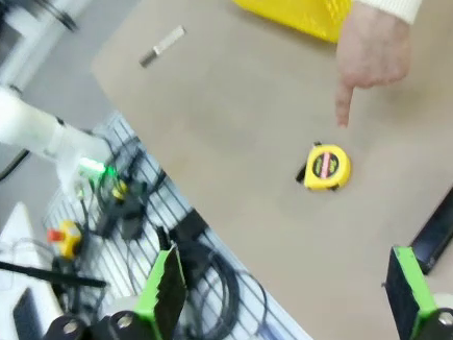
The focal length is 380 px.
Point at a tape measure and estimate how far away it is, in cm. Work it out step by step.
Location: (327, 168)
Opposite edges: (316, 189), (339, 147)
Size in the image = √((339 - 316)² + (189 - 147)²) = 48 px
Actual size ≈ 6.4 cm
Distance from the camera = focal length · actual size / size in the image = 380 · 6.4 / 48 = 50.7 cm
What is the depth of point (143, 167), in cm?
92.1
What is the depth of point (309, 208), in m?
0.51
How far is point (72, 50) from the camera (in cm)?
347.6
